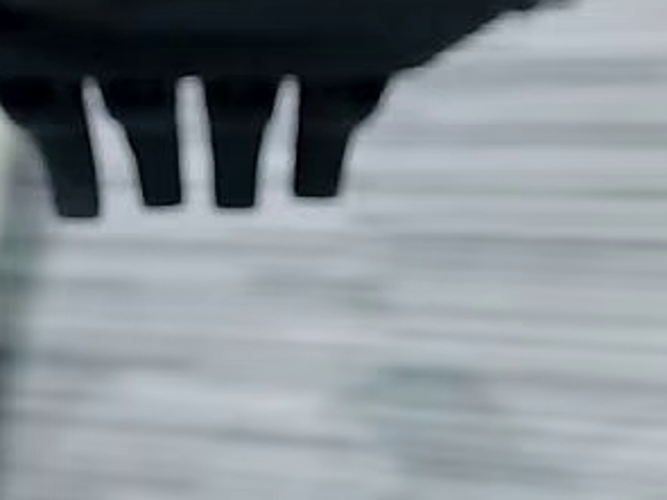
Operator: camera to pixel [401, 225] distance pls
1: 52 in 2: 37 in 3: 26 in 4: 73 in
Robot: 3
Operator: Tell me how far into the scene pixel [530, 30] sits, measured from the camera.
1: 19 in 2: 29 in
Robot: 2
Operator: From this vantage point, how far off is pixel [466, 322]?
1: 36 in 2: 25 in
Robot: 2
